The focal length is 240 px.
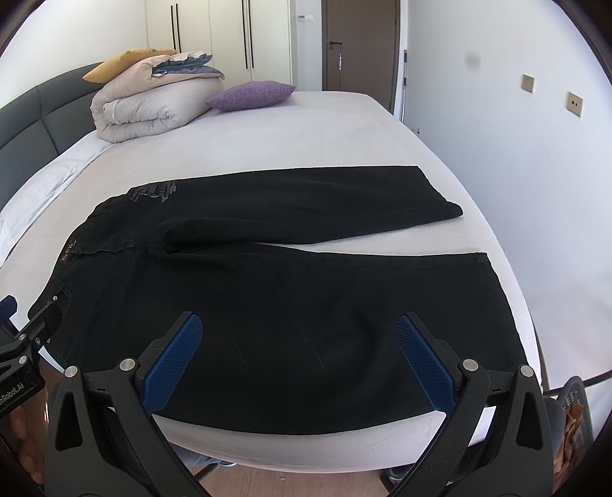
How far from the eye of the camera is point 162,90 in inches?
35.83

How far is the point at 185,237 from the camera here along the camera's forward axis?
35.3 cm

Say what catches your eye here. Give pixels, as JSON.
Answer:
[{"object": "white bed", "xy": [306, 130]}]

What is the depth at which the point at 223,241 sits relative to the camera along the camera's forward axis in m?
0.36
